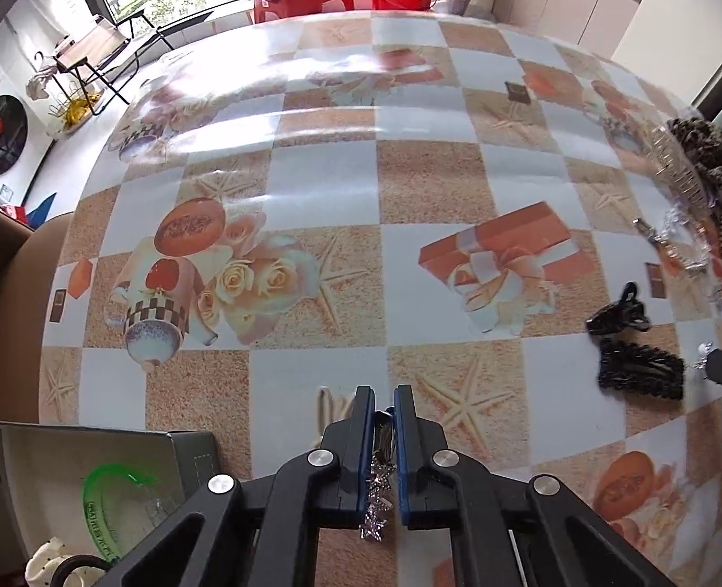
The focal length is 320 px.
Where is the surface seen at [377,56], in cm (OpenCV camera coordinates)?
(1.0, -20.0, 21.9)

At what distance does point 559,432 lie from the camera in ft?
0.419

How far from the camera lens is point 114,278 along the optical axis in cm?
16.9

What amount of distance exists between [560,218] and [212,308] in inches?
8.19

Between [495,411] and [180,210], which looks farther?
[180,210]

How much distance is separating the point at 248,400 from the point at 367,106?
0.199 m

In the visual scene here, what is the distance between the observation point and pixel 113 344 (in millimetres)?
155

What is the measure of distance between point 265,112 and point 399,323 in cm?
18.2

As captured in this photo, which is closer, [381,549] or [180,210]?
[381,549]

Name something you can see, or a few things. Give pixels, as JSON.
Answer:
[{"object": "green bangle", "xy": [104, 499]}, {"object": "grey box", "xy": [94, 447]}]

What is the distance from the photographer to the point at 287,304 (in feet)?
0.515

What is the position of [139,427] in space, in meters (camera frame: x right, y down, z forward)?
(-0.127, 0.072, 0.140)

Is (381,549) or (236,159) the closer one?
(381,549)

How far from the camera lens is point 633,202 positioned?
0.172 m

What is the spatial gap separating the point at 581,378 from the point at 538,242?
0.080 metres

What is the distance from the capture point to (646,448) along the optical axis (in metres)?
0.117

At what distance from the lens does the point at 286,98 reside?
207mm

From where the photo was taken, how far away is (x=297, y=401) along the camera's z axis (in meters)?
0.141
